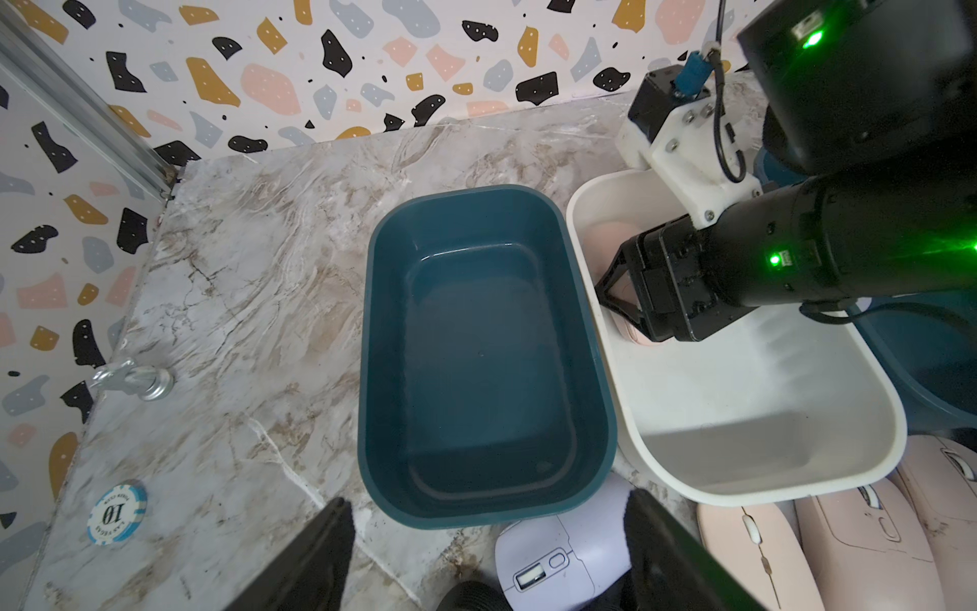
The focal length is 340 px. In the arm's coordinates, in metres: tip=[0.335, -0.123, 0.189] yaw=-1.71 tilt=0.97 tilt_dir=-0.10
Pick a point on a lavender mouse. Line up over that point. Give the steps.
Lavender mouse: pixel (565, 560)
Where the gripper would land: (496, 515)
Gap right in the image ≈ 0.040 m
Gap up in the image ≈ -0.023 m
Image right, in the arm's axes = (cos(yaw), sin(yaw)) = (cos(-1.71), sin(-1.71)) = (-0.139, -0.990)
Image up, in the arm's axes = (-sin(yaw), cos(yaw)) = (0.990, -0.139)
Move = gap right · image right + gap up · image up = 0.040 · (-0.139, -0.990) + (-0.023) · (0.990, -0.139) = (-0.028, -0.036) m
New position = tip + move = (0.335, -0.123) + (-0.028, -0.036) = (0.307, -0.159) m
Length of the move = √((-0.028)² + (-0.036)²) = 0.046 m
Lined up before moving (within 0.02 m)? 0.046 ≥ 0.02, so no
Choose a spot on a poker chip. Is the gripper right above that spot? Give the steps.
Poker chip: pixel (117, 509)
Where the gripper would land: (496, 515)
Gap right in the image ≈ -0.305 m
Gap up in the image ≈ 0.007 m
Image right, in the arm's axes = (cos(yaw), sin(yaw)) = (cos(-1.71), sin(-1.71)) = (-0.139, -0.990)
Image up, in the arm's axes = (-sin(yaw), cos(yaw)) = (0.990, -0.139)
Move = gap right · image right + gap up · image up = -0.305 · (-0.139, -0.990) + 0.007 · (0.990, -0.139) = (0.049, 0.301) m
New position = tip + move = (0.335, -0.123) + (0.049, 0.301) = (0.384, 0.178) m
Length of the move = √(0.049² + 0.301²) = 0.305 m
Lined up (within 0.02 m)? 0.305 ≥ 0.02, so no
